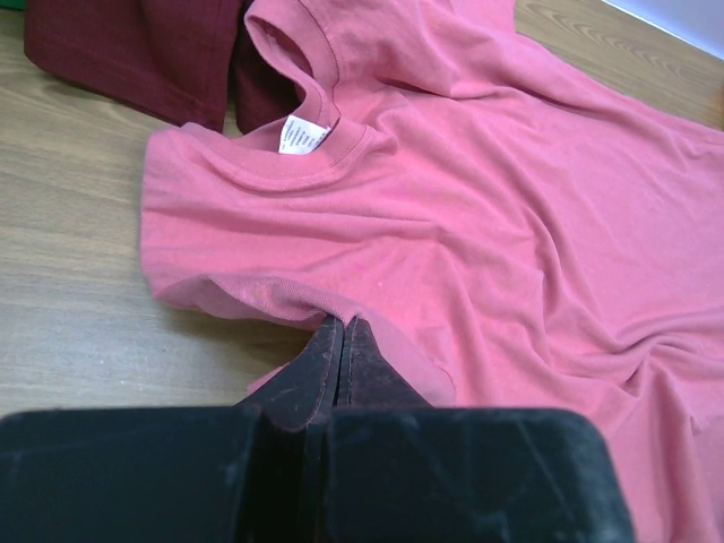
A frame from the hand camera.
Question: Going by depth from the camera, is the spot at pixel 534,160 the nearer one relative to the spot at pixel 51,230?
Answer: no

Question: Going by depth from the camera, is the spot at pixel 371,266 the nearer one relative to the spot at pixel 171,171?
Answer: no

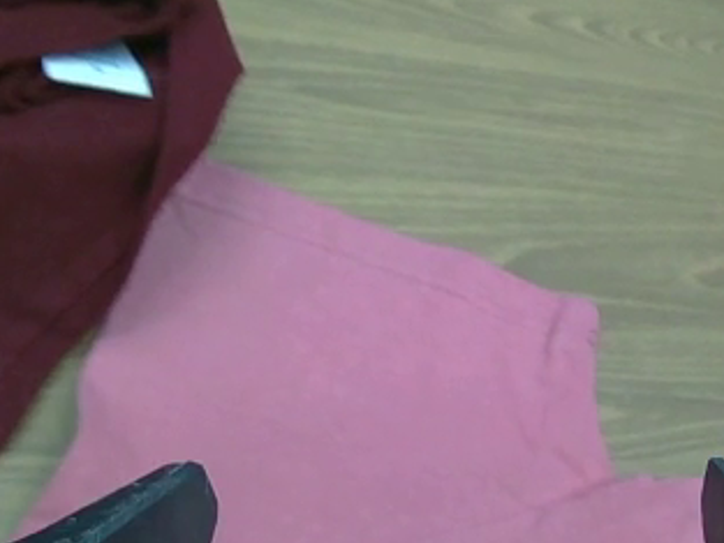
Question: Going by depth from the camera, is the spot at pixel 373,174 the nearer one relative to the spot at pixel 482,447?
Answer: no

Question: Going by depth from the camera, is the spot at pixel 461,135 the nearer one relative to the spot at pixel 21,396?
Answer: no

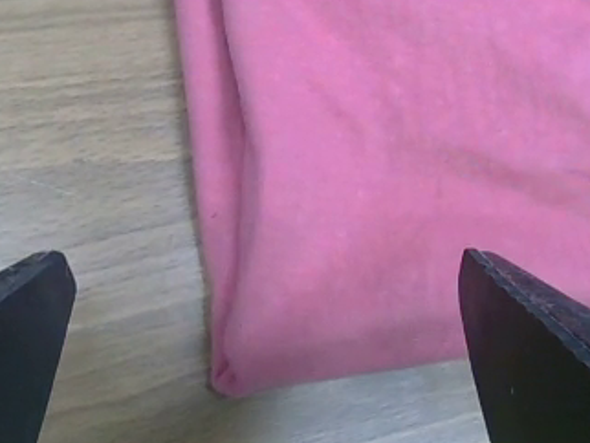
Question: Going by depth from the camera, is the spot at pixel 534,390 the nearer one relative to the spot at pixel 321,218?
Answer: yes

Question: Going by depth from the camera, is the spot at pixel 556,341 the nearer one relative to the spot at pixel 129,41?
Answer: yes

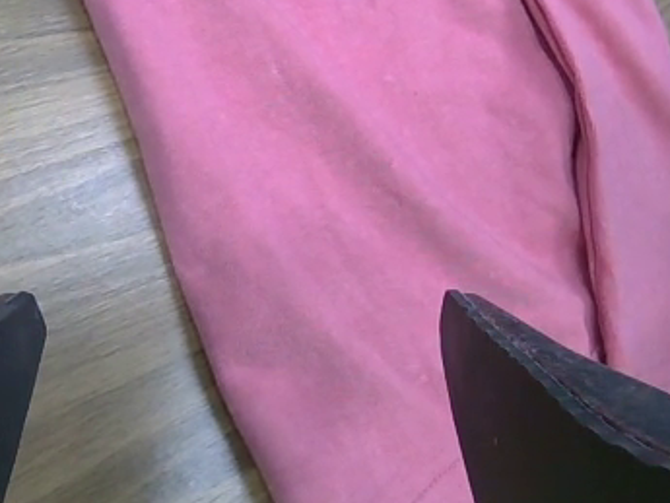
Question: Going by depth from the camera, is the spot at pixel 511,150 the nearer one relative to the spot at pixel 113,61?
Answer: no

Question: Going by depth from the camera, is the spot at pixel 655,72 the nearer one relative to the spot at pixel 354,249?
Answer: no

